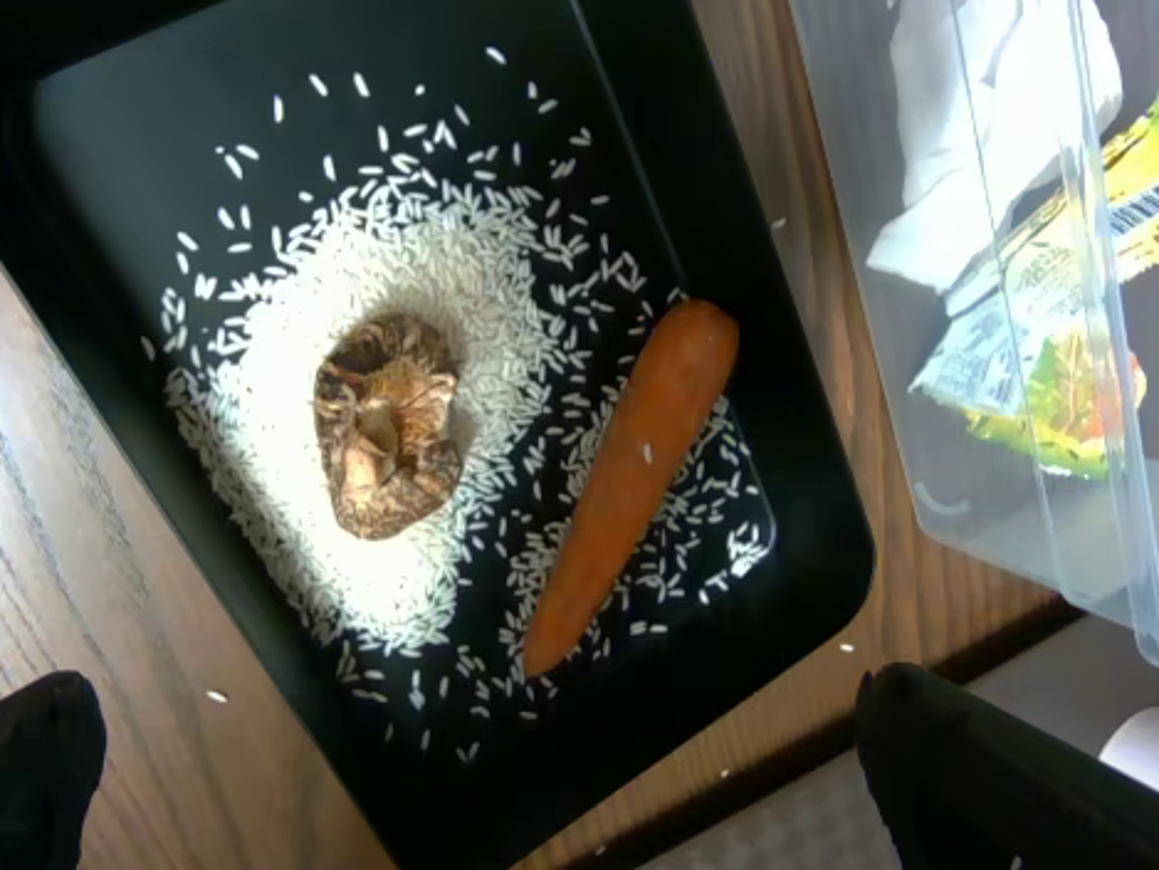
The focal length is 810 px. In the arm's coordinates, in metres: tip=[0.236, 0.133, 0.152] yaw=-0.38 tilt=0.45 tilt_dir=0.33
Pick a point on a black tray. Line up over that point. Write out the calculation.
Black tray: at (606, 38)
Spot straight below the gripper: (298, 452)
Error right in the image ≈ 0.096 m
Error up in the image ≈ 0.127 m
Image right, in the arm's axes = (cos(yaw), sin(yaw)) = (cos(-0.38), sin(-0.38)) = (0.929, -0.371)
Image up, in the arm's axes = (-sin(yaw), cos(yaw)) = (0.371, 0.929)
Move = error right · image right + error up · image up = 0.096 · (0.929, -0.371) + 0.127 · (0.371, 0.929) = (0.136, 0.082) m
New position = tip + move = (0.236, 0.133) + (0.136, 0.082) = (0.372, 0.215) m
Distance to move = √(0.136² + 0.082²) = 0.159 m
Lined up before the move (within 0.02 m)? 0.159 ≥ 0.02, so no
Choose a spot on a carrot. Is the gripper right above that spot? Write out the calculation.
Carrot: at (678, 384)
Spot straight below the gripper: (298, 452)
Error right in the image ≈ 0.114 m
Error up in the image ≈ 0.021 m
Image right, in the arm's axes = (cos(yaw), sin(yaw)) = (cos(-0.38), sin(-0.38)) = (0.929, -0.371)
Image up, in the arm's axes = (-sin(yaw), cos(yaw)) = (0.371, 0.929)
Move = error right · image right + error up · image up = 0.114 · (0.929, -0.371) + 0.021 · (0.371, 0.929) = (0.114, -0.023) m
New position = tip + move = (0.236, 0.133) + (0.114, -0.023) = (0.350, 0.110) m
Distance to move = √(0.114² + (-0.023)²) = 0.116 m
Lined up (within 0.02 m)? 0.116 ≥ 0.02, so no
